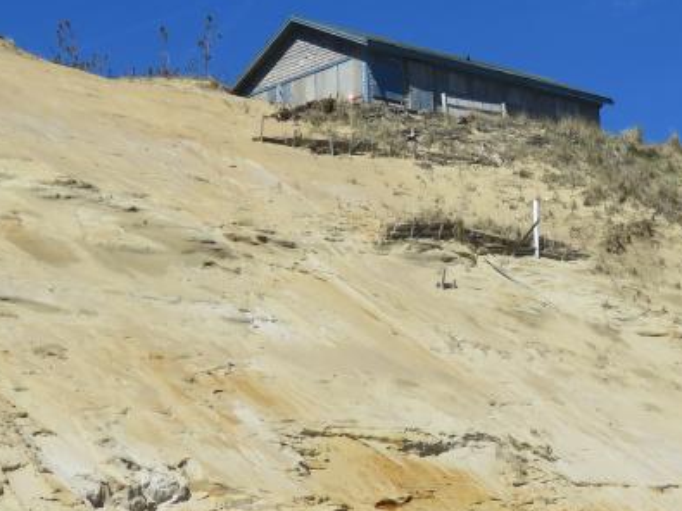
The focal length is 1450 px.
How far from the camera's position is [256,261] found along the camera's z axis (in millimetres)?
16200

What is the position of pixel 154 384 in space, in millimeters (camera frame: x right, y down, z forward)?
(-1591, 1107, 12606)

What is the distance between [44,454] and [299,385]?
2946 millimetres

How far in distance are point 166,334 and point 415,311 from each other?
3654 millimetres

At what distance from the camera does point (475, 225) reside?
63.7 feet

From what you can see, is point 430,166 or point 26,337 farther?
point 430,166

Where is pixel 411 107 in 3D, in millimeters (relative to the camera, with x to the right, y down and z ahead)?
(1300, -2691, 26553)

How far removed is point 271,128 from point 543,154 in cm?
452

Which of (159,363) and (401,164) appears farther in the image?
(401,164)

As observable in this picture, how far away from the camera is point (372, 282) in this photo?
1672 cm

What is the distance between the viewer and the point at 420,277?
17465 mm

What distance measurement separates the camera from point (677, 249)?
20965 mm

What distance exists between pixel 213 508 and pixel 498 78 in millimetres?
18748

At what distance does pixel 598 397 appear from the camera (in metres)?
15.3

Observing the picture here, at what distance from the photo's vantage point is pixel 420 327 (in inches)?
628

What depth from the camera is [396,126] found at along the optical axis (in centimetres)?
2392

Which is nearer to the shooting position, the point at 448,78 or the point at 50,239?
the point at 50,239

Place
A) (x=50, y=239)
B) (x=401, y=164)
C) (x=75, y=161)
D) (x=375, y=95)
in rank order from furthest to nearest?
(x=375, y=95), (x=401, y=164), (x=75, y=161), (x=50, y=239)

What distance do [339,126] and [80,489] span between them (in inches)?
524

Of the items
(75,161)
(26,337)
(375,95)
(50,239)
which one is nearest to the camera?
(26,337)

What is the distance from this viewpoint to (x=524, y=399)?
48.2ft

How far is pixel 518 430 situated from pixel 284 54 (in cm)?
1655

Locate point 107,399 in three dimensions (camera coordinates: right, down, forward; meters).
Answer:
(-1.91, 1.19, 12.14)
